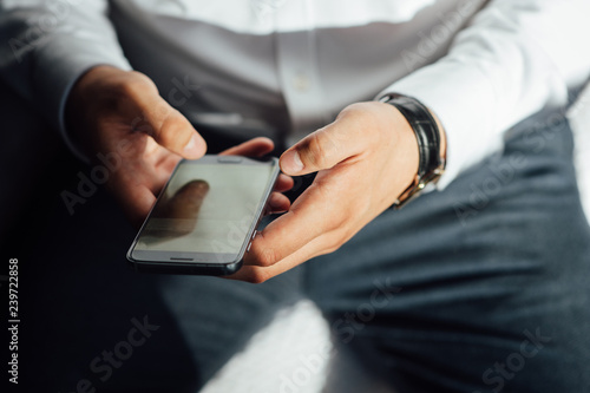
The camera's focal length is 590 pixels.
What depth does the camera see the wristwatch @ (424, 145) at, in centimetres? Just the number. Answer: 43.6
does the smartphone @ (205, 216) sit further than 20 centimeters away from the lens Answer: yes
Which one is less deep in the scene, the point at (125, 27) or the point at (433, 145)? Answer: point at (433, 145)
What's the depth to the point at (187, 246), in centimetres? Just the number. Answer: 34.9
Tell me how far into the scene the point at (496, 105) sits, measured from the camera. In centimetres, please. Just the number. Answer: 47.8
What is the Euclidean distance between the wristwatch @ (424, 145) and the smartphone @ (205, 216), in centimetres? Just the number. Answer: 17.3
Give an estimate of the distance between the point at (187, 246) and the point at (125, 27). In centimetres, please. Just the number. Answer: 31.9
